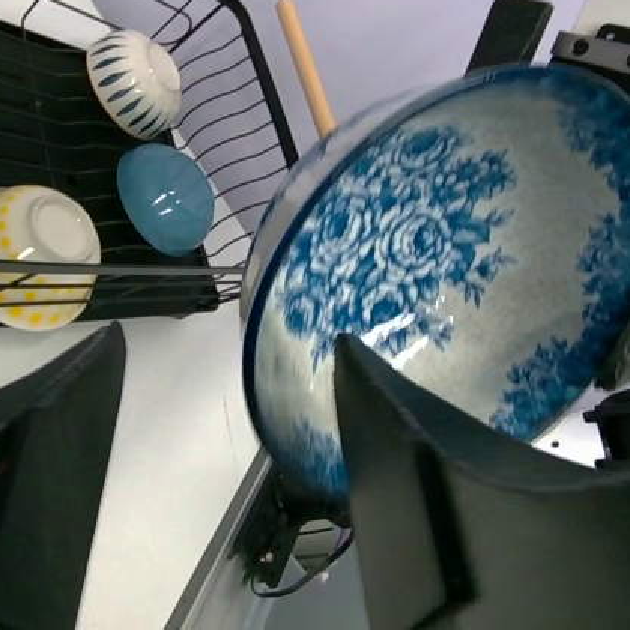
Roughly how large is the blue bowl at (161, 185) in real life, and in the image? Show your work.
Real size ≈ 11.1 cm
Edge pixels: (142, 145), (193, 249)
Size in the image = √((193 - 142)² + (249 - 145)²) = 116 px
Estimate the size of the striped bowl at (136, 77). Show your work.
Real size ≈ 10.5 cm
Edge pixels: (106, 35), (167, 127)
Size in the image = √((167 - 106)² + (127 - 35)²) = 110 px
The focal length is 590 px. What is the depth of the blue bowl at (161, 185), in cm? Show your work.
Distance = focal length · real size / size in the image = 590 · 11.1 / 116 = 56.5 cm
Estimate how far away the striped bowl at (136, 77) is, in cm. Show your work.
Distance = focal length · real size / size in the image = 590 · 10.5 / 110 = 56.3 cm
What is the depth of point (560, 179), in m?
0.159
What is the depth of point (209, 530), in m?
0.582
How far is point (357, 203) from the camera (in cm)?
15.2
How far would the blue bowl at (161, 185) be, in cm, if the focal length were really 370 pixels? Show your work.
Distance = focal length · real size / size in the image = 370 · 11.1 / 116 = 35.4 cm
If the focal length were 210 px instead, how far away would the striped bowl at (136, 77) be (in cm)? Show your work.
Distance = focal length · real size / size in the image = 210 · 10.5 / 110 = 20.0 cm
